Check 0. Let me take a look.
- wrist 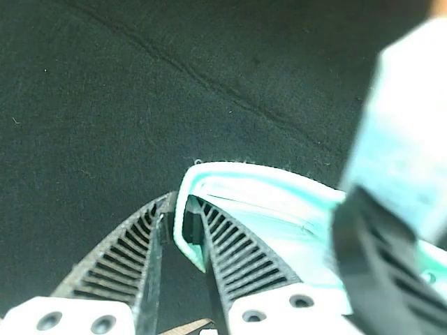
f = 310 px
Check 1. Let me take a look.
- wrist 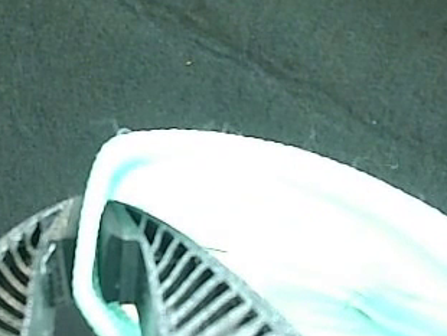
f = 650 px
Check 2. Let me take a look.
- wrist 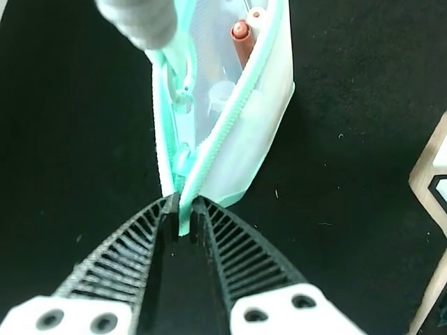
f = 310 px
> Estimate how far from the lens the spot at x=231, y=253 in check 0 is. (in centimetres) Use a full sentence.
The spot at x=231, y=253 in check 0 appears at a camera distance of 9.9 cm.
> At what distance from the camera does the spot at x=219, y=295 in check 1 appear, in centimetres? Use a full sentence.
The distance between the lens and the spot at x=219, y=295 in check 1 is 11.2 cm.
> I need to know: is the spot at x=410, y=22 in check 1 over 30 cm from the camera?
no
